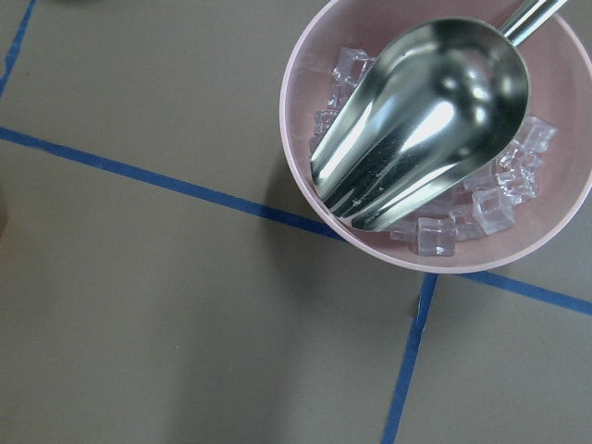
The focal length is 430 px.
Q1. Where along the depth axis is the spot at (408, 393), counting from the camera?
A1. around 33.6 cm

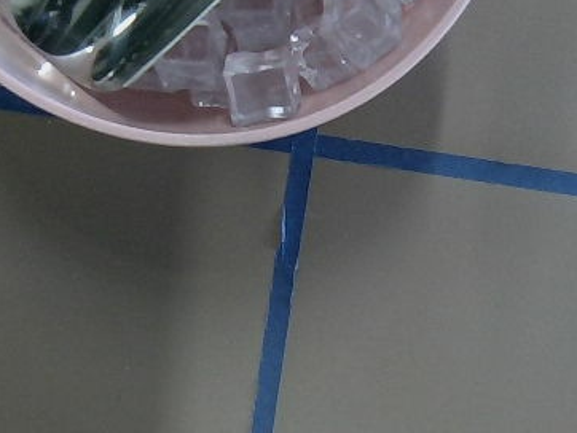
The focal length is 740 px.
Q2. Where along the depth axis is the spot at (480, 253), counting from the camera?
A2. around 32.6 cm

